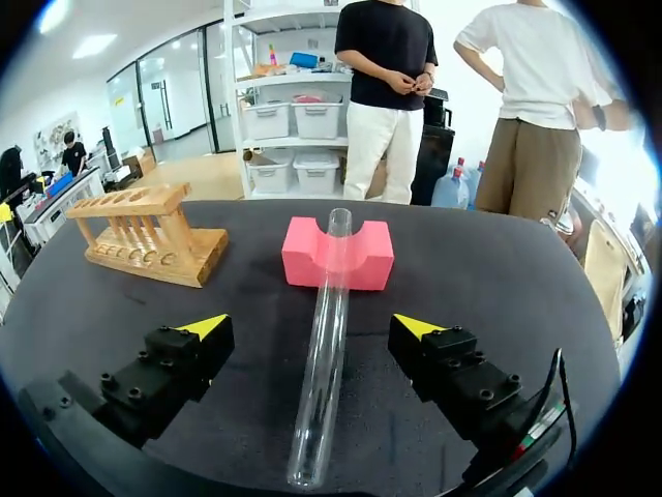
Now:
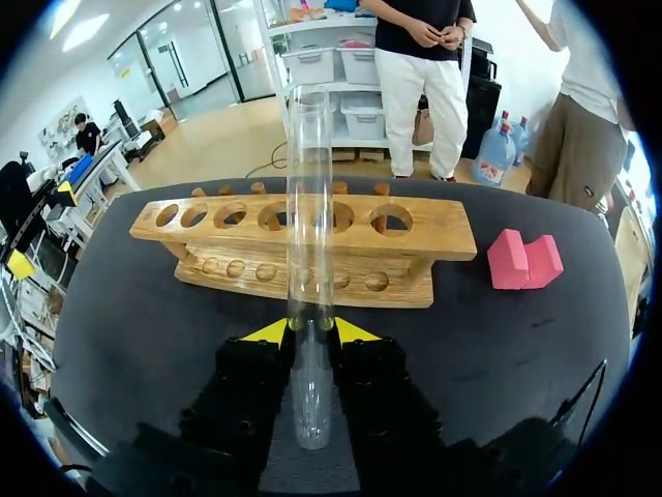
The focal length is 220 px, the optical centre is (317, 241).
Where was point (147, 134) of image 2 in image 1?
[127, 168]
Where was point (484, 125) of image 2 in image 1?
[438, 173]
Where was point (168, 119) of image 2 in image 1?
[147, 158]
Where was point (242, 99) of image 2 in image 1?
[217, 150]
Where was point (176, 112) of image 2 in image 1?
[156, 153]
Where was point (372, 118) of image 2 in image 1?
[322, 172]
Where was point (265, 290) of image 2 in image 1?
[117, 263]
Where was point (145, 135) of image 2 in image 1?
[125, 169]
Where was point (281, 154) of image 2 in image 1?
hidden
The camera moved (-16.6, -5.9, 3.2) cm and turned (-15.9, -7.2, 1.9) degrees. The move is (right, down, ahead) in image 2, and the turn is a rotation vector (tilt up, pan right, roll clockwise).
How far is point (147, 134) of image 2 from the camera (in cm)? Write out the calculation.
Same point in image 1: (127, 168)
Lens distortion: too large to triangulate
Depth by eye ≈ 231.3 cm
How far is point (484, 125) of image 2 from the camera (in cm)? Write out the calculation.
Same point in image 1: (438, 173)
Lens distortion: too large to triangulate
Depth by eye ≈ 109.6 cm
